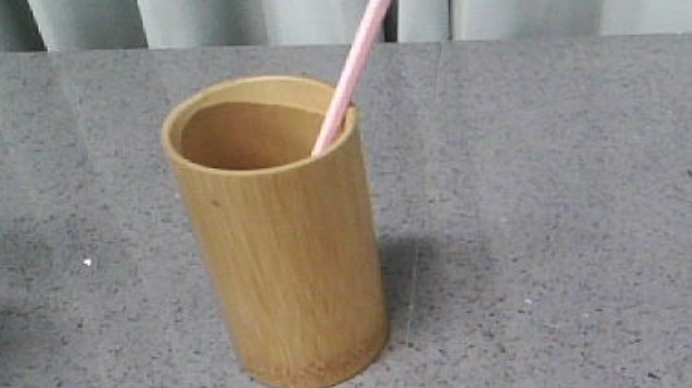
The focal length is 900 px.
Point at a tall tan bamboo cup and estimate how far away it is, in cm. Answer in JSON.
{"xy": [281, 218], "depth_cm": 36.6}
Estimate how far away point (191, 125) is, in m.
0.392
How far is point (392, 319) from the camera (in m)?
0.476
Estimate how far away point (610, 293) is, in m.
0.484
